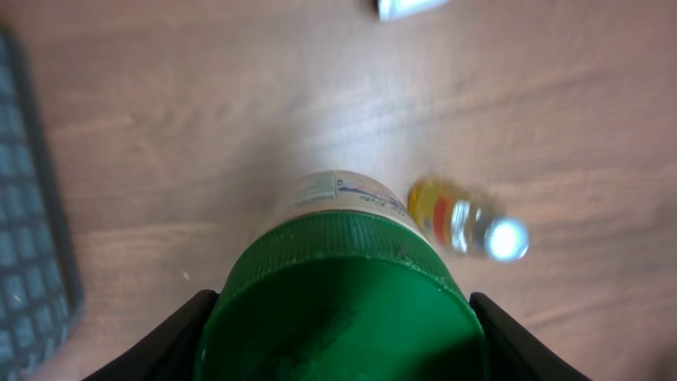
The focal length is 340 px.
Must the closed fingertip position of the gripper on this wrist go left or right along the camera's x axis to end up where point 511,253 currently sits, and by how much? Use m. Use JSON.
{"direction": "right", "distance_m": 0.121}

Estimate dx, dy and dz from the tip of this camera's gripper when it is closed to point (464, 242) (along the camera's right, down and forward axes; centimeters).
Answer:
(9.8, 0.6, 16.9)

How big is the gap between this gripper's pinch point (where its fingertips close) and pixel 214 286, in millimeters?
330

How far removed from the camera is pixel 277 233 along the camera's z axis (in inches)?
3.19

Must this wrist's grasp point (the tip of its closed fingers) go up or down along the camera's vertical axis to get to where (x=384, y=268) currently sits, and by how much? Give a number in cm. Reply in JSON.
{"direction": "up", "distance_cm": 1.9}

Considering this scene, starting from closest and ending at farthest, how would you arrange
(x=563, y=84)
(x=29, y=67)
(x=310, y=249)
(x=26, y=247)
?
(x=310, y=249) < (x=26, y=247) < (x=29, y=67) < (x=563, y=84)

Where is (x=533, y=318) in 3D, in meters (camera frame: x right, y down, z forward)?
(0.241, 0.157, 0.423)

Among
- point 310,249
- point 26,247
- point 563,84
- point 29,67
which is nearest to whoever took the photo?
point 310,249

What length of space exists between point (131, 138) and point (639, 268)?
62.2 cm

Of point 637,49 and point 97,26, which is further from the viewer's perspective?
point 637,49

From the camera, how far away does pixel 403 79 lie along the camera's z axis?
1.251ft

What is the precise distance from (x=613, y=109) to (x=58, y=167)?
62.8cm

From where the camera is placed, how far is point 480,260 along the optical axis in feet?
1.344

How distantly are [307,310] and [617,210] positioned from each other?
1.618ft

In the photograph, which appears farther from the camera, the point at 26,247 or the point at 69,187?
the point at 69,187

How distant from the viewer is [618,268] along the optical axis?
0.425m

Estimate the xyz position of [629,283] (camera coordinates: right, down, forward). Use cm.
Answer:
(36.6, 11.6, 42.9)

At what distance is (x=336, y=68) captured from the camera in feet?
1.228

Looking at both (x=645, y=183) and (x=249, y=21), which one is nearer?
(x=249, y=21)

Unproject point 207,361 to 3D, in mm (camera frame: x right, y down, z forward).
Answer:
(-26, 33, 67)

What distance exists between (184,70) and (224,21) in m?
0.067

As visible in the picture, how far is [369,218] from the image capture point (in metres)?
0.083

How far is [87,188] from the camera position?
365 mm

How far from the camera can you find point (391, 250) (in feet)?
0.234

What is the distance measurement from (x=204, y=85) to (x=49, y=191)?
0.199m

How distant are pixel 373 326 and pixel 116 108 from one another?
0.396 m

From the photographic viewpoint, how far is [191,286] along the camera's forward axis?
384mm
